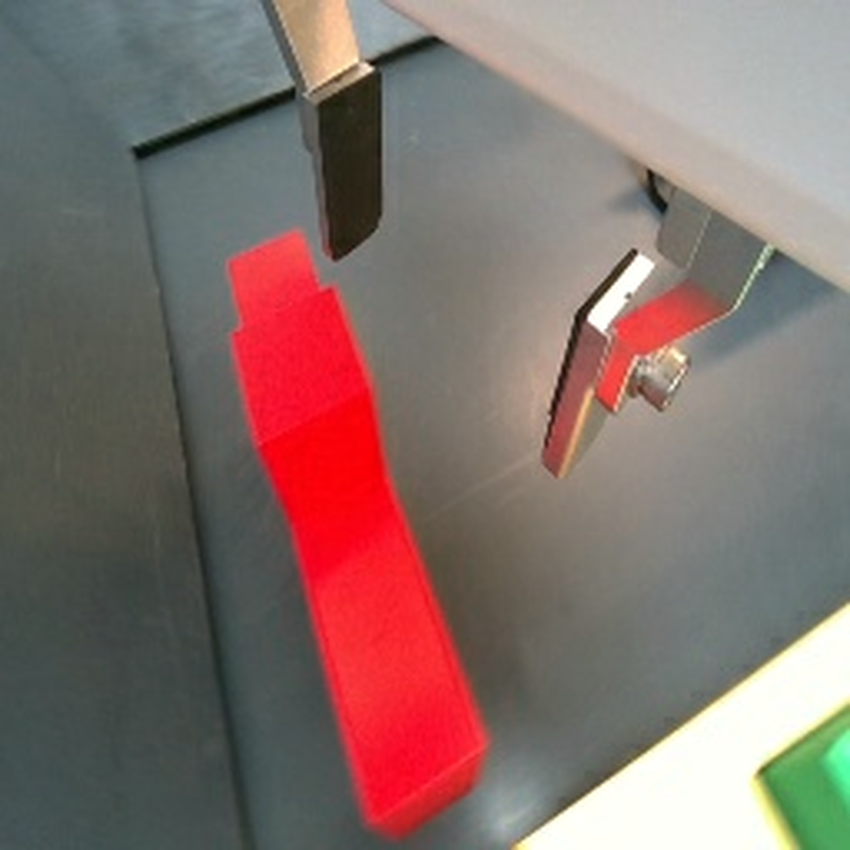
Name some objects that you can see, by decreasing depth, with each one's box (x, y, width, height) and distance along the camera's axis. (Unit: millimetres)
- cream board: [515, 604, 335, 246], 129 mm
- red plastic block: [229, 232, 259, 605], 126 mm

